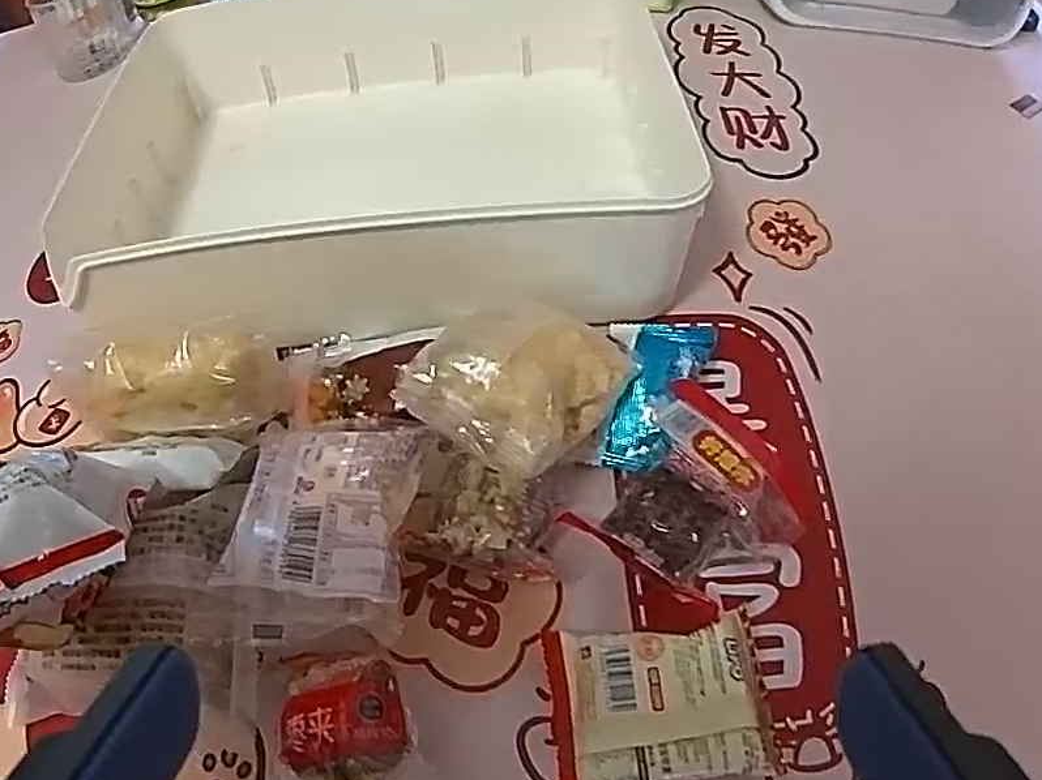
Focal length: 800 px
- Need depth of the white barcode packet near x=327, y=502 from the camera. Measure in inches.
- 10.9 inches.
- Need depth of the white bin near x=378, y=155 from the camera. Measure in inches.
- 18.6 inches.
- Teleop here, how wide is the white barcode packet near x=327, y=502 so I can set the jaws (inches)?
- 2.3 inches.
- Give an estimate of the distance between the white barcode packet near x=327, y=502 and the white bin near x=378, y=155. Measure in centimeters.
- 27.7 centimeters.
